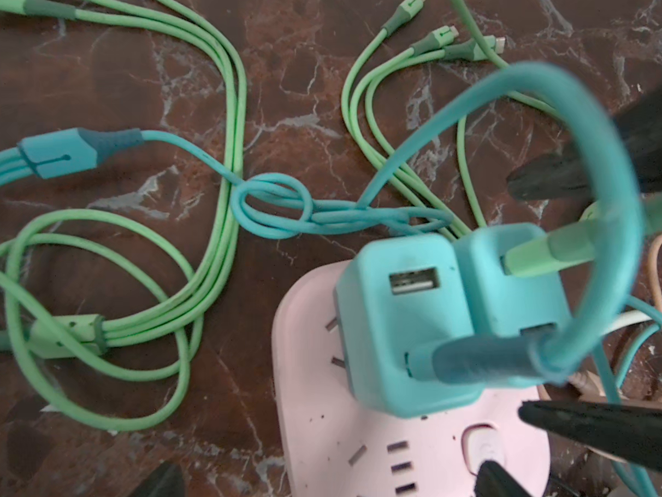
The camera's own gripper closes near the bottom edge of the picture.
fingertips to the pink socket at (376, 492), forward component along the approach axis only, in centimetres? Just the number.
1.7
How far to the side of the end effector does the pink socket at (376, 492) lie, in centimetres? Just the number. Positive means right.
1.6
